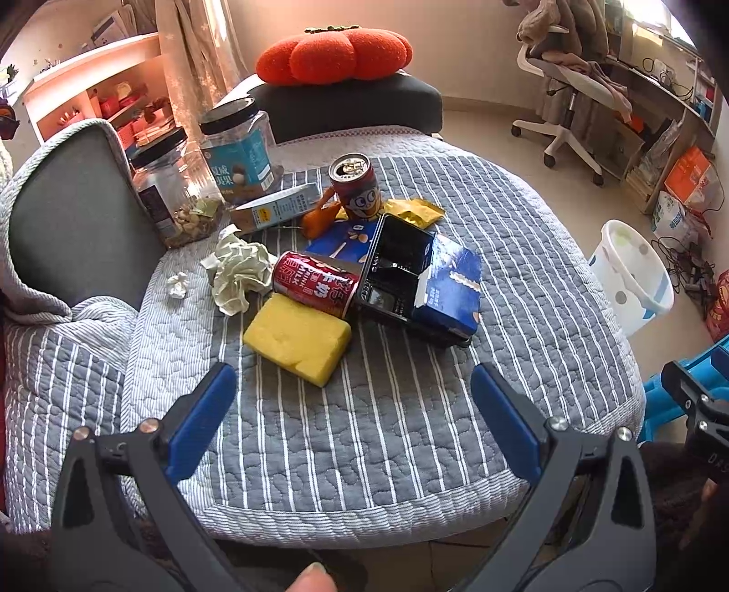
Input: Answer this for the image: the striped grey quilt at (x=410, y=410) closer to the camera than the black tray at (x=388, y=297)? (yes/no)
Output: yes
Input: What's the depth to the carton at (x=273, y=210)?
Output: That's 33.8 cm.
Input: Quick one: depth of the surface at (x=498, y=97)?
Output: Close to 127.7 cm.
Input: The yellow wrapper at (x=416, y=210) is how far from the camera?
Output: It's 35.5 cm away.
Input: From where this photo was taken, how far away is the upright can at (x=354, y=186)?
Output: That's 29.3 cm.
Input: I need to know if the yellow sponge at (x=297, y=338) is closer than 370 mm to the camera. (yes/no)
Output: yes
